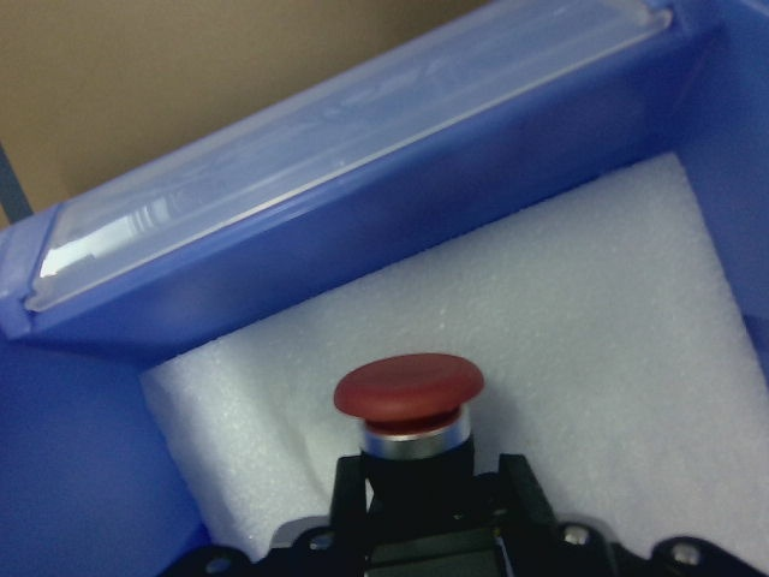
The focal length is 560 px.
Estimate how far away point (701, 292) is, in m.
0.157
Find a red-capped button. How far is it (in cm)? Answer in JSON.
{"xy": [404, 390], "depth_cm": 13.3}
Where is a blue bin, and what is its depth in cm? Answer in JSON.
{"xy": [526, 99], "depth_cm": 12.2}
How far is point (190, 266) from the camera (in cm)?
13.1
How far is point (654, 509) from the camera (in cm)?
16.2
